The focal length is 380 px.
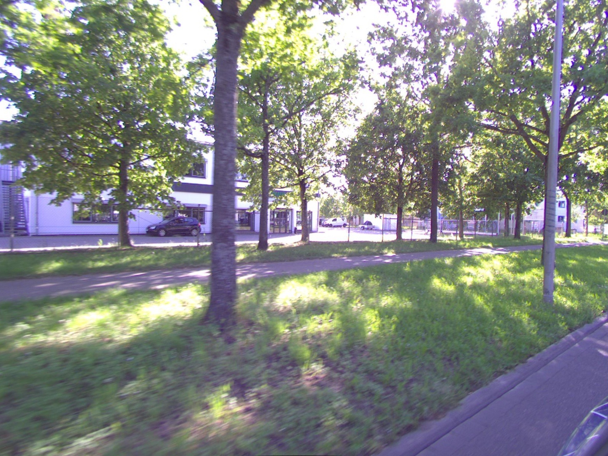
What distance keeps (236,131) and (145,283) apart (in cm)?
365

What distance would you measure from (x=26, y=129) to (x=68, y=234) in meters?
16.1

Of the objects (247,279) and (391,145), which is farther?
(391,145)

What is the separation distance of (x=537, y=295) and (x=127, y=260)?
9296 mm

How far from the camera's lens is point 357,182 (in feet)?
84.1

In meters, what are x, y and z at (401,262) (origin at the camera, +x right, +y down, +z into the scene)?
(2.82, 0.97, 10.97)

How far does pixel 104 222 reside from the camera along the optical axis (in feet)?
90.9

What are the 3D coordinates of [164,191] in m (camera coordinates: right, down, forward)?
(-11.38, -2.86, 30.59)

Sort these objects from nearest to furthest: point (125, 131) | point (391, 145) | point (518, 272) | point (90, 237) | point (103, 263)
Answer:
point (103, 263) < point (518, 272) < point (125, 131) < point (391, 145) < point (90, 237)

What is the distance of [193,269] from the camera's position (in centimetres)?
915

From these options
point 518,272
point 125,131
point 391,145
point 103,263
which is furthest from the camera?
point 391,145

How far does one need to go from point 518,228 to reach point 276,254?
81.6ft

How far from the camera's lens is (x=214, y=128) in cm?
454

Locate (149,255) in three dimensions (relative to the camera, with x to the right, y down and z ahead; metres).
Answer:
(-4.55, 0.77, 11.06)

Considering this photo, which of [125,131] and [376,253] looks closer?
[125,131]

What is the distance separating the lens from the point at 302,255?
12664 millimetres

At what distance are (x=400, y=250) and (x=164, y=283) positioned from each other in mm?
11203

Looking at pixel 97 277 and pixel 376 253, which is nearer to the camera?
pixel 97 277

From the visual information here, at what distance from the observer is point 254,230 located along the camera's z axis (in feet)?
120

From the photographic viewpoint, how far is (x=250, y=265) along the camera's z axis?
1031 centimetres

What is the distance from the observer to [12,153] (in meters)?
12.4

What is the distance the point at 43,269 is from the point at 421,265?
946 centimetres

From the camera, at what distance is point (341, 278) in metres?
8.03
